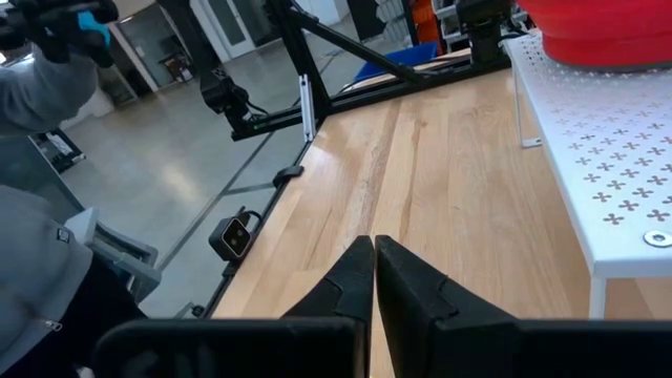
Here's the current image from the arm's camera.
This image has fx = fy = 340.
Say the depth of the spot at pixel (198, 113).
[A] 518.3 centimeters
[B] 959.1 centimeters
Answer: [A]
What's the distance to the spot at pixel (539, 192) from the camera position?
[A] 73.9 centimeters
[B] 36.2 centimeters
[C] 51.7 centimeters
[D] 25.4 centimeters
Answer: [B]
How much distance separates the camera from the spot at pixel (90, 201)?
[A] 249.5 centimeters
[B] 395.5 centimeters
[C] 627.0 centimeters
Answer: [B]
So how far away from us is the spot at pixel (219, 104) in this picture?
[A] 56.5 centimeters
[B] 82.9 centimeters
Answer: [B]
Which one is less deep in the scene, the spot at pixel (13, 91) or the spot at pixel (140, 15)?
[A] the spot at pixel (13, 91)
[B] the spot at pixel (140, 15)
Answer: [A]
What's the distance to the spot at pixel (439, 116) from the camera position?
[A] 58.8 centimeters
[B] 17.6 centimeters
[C] 32.1 centimeters
Answer: [A]
